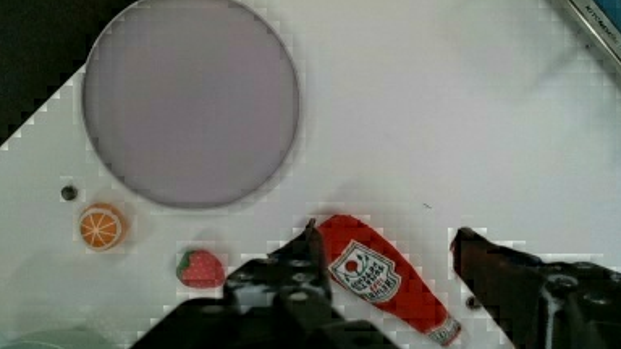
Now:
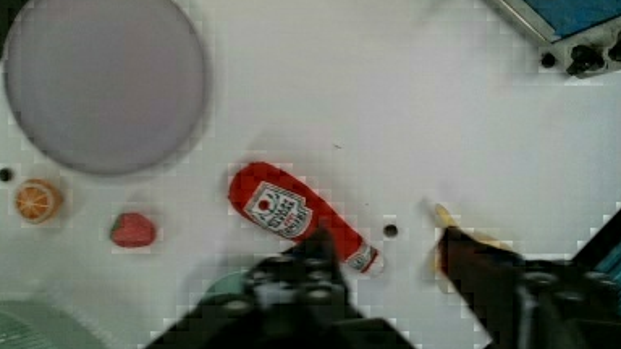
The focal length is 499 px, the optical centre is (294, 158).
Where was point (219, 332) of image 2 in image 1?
on the gripper
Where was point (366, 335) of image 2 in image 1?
on the gripper
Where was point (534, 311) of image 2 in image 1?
on the gripper
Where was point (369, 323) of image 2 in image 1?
on the gripper
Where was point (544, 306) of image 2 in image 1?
on the gripper
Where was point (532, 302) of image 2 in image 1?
on the gripper
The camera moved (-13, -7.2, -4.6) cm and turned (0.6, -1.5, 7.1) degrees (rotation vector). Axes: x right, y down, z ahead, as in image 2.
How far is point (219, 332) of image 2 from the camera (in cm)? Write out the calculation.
Match in image 1: it moves with the camera, so can't triangulate
Depth ≈ 9.6 cm
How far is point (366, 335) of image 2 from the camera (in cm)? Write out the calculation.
Match in image 1: it moves with the camera, so can't triangulate
Depth ≈ 8.3 cm
